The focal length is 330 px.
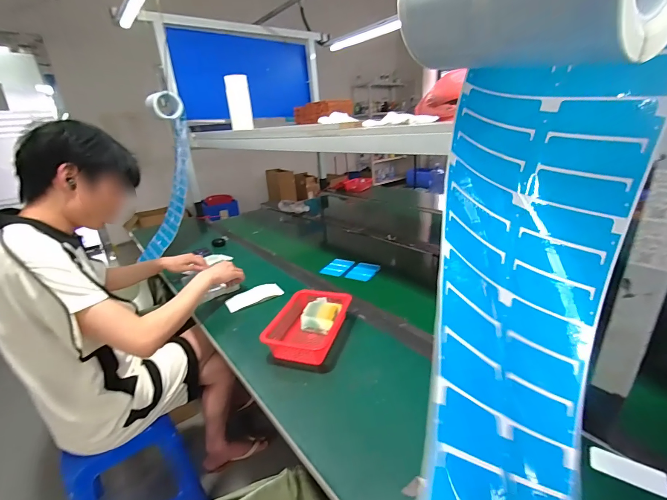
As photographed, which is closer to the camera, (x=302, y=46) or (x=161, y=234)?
(x=161, y=234)

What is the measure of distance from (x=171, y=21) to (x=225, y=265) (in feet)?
4.69

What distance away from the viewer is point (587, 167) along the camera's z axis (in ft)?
1.16

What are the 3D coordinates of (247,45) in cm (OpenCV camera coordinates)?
(-53.5, -127.3, 202.7)

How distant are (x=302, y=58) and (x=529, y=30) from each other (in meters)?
2.42

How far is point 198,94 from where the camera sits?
1910 millimetres

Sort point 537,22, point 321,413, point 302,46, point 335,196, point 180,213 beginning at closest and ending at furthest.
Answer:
point 537,22
point 321,413
point 180,213
point 302,46
point 335,196

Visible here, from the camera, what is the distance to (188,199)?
6.455 ft

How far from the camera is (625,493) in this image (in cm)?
43.5

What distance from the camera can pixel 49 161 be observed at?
2.452 feet

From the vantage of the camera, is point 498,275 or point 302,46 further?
point 302,46

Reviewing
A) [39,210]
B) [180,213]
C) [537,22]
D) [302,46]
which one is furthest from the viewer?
[302,46]

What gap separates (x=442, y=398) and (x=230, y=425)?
1.32 meters

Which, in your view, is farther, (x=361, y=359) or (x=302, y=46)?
(x=302, y=46)

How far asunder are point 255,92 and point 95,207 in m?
1.69

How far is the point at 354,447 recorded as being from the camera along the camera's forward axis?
0.53 meters

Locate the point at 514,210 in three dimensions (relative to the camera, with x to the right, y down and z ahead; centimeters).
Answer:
(19.9, -4.4, 35.8)

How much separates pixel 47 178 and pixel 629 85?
1.04 m

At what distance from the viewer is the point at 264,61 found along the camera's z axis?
214.6 cm

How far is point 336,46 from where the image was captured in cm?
229.1

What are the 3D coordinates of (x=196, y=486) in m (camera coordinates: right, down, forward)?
(-0.469, 0.810, 1.118)

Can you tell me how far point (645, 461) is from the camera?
1.542 feet

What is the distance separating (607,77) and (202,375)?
4.015ft
